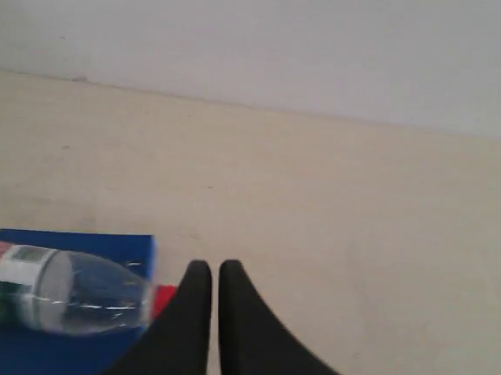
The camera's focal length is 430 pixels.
Operator: Give the two-axis move, ignoring depth, that centers the gripper on the binder at (23, 367).
(1) left: 15.1 cm / down: 18.3 cm
(2) left: 15.1 cm / up: 18.3 cm
(3) right: 15.1 cm / up: 18.3 cm
(4) right: 15.1 cm / down: 18.3 cm
Robot: (1)
Operator: Looking at this frame, how far are the fingertips from the bottle at (40, 288)?
(1) 24.0 cm
(2) 47.6 cm
Robot: (1)
Operator: Say the depth of the binder at (23, 367).
(1) 22.3 cm
(2) 14.9 cm
(3) 33.5 cm
(4) 50.1 cm
Robot: (3)
